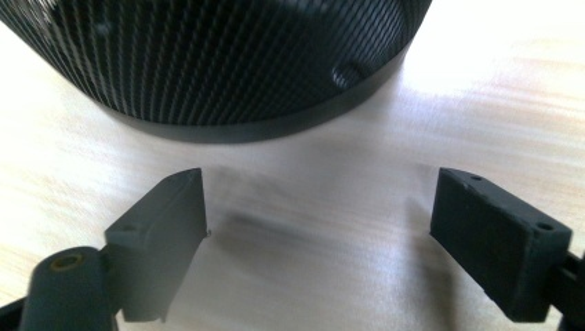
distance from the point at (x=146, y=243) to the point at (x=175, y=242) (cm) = 1.4
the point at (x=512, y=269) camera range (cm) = 6.9
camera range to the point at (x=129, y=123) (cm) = 16.0
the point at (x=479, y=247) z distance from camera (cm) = 7.9
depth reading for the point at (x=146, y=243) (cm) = 6.8
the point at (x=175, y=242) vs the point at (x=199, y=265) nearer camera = point at (x=175, y=242)
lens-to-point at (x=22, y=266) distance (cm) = 14.2
